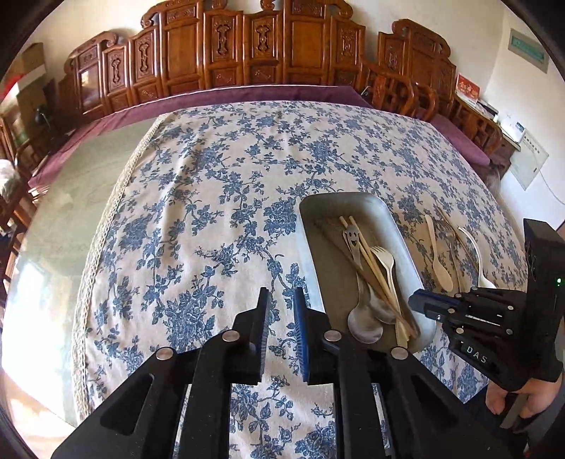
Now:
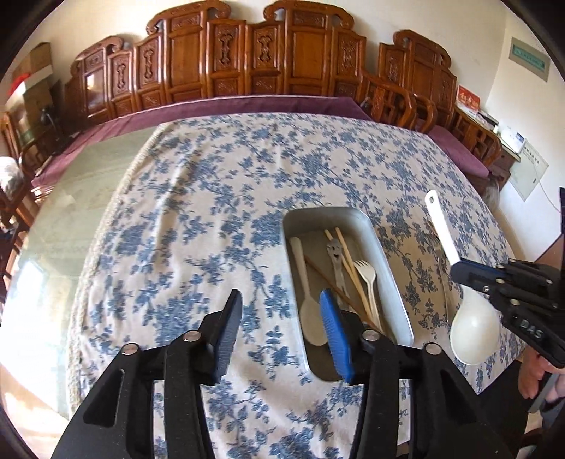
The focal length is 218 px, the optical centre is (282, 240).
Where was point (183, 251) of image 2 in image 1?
[192, 242]
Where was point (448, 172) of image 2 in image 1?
[453, 160]
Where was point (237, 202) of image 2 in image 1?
[246, 190]
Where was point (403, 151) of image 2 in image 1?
[408, 138]
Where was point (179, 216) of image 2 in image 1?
[186, 206]
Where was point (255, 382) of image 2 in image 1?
[278, 378]
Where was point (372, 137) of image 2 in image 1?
[377, 125]
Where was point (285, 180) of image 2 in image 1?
[295, 167]
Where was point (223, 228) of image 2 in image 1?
[234, 216]
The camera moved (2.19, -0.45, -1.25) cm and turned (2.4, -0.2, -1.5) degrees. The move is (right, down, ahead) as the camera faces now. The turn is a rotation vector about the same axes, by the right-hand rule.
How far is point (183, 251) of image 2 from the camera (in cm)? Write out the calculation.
Match in image 1: (192, 242)
Lens distortion: too large to triangulate
Depth ≈ 29.5 cm
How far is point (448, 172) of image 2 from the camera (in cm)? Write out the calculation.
Match in image 1: (453, 160)
Lens distortion: too large to triangulate
Depth ≈ 50.2 cm
